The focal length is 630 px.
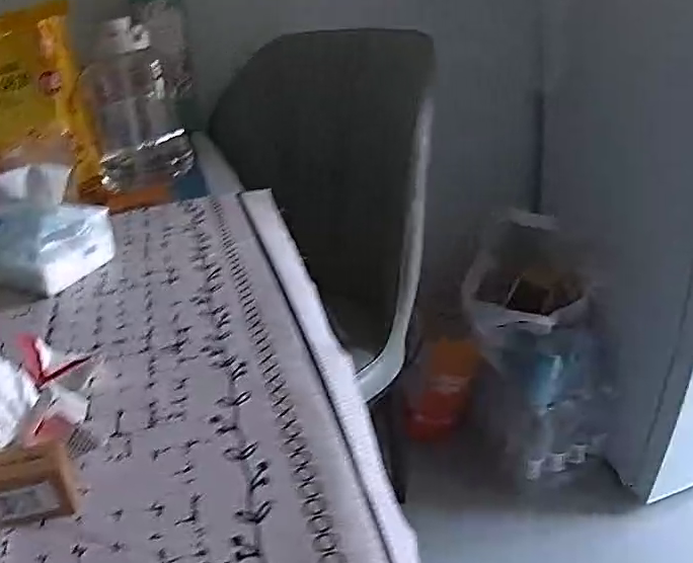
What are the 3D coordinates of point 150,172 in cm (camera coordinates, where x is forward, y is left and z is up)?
(78.2, 24.8, 15.0)

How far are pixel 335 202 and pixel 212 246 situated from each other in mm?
494

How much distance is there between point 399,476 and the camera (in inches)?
47.61

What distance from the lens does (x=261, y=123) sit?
3.639 feet

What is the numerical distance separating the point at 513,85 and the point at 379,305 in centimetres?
65.1

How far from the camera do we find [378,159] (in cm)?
92.5

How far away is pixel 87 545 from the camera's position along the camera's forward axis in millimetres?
265

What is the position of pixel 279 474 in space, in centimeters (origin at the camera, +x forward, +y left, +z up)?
(31.0, 3.4, -10.0)

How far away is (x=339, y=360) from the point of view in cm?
42.6

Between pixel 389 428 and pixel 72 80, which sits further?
pixel 389 428

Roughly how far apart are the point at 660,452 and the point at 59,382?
1.14 metres

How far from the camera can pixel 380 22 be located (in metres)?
1.17

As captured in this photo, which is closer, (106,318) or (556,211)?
(106,318)

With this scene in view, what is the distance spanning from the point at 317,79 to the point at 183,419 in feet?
2.74

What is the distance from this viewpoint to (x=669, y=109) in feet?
3.16

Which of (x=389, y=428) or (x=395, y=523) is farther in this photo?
(x=389, y=428)

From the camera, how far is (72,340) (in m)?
0.44

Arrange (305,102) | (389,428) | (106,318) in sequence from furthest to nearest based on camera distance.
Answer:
(389,428), (305,102), (106,318)

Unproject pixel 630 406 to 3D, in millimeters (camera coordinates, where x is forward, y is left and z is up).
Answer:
(1197, -603, -225)

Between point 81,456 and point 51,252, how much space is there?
25.0 cm

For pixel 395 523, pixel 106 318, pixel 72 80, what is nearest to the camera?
pixel 395 523

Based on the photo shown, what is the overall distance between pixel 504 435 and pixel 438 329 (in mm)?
265

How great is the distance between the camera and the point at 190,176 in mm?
808
